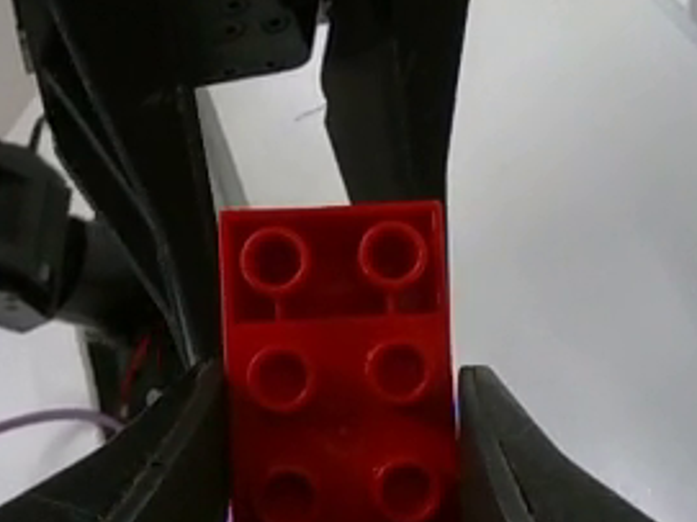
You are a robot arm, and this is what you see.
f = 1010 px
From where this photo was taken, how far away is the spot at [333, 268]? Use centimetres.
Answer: The distance from the camera to the spot at [333, 268] is 14.1 centimetres.
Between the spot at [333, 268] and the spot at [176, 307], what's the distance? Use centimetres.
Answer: Straight-line distance, the spot at [333, 268] to the spot at [176, 307]: 5.1 centimetres.
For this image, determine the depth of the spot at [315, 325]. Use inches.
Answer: The spot at [315, 325] lies at roughly 5.4 inches from the camera.
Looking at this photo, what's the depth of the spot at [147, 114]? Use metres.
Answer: The estimated depth of the spot at [147, 114] from the camera is 0.165 metres.
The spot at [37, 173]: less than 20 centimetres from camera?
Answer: no
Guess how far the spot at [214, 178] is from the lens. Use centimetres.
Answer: Seen from the camera, the spot at [214, 178] lies at a depth of 62.9 centimetres.
